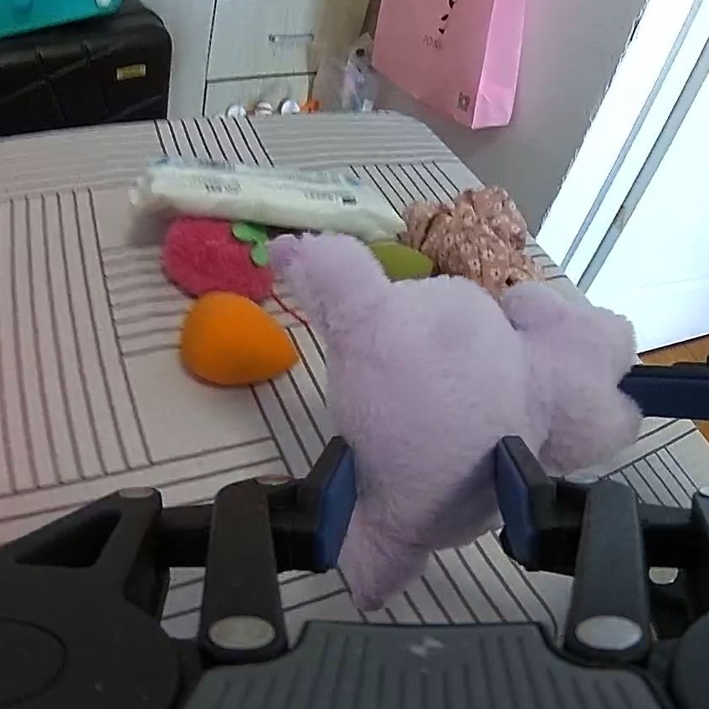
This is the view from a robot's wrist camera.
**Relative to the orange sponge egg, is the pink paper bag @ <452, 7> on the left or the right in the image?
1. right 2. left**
1

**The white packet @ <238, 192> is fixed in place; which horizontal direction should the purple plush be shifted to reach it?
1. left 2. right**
1

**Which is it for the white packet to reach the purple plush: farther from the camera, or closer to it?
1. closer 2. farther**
1

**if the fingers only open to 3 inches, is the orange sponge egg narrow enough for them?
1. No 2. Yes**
2

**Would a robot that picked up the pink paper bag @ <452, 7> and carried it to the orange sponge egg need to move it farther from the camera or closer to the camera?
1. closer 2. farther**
1

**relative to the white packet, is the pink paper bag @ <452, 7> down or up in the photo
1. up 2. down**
1

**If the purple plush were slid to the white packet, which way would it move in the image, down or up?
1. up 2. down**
1

